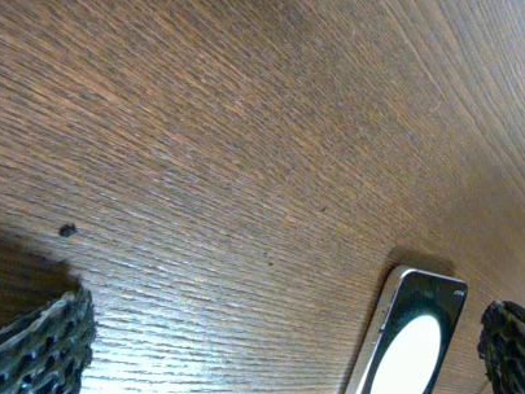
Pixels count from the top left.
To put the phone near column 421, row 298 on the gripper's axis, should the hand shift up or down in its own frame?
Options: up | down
down
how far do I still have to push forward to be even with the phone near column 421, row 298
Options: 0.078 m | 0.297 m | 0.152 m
0.078 m
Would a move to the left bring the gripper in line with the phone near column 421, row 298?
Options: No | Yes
No
